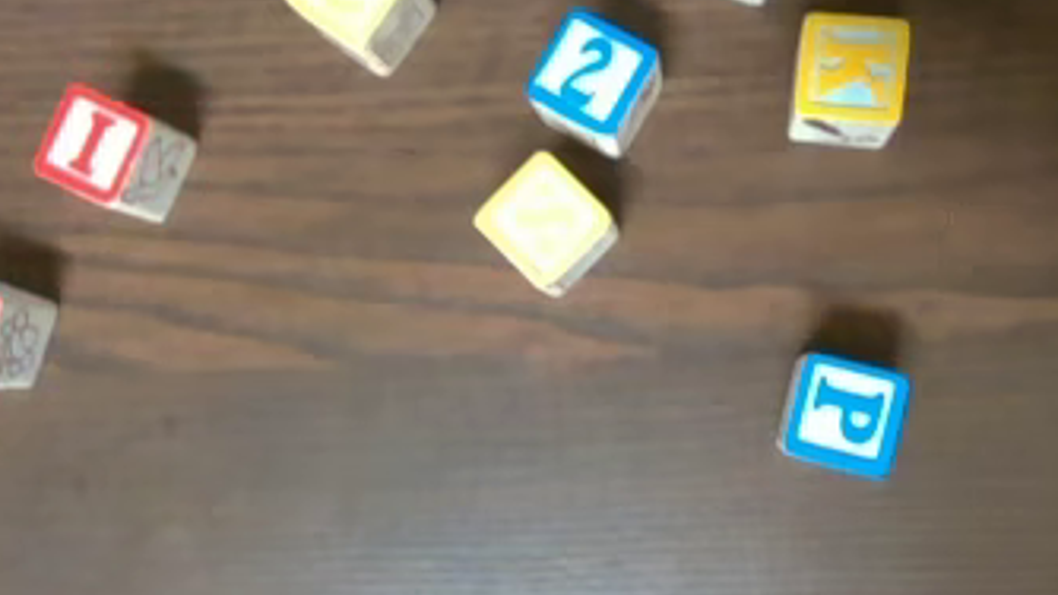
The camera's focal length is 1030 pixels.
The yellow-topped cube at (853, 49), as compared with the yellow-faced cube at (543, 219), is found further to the right in the image.
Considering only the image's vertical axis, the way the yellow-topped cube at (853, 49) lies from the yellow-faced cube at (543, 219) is up.
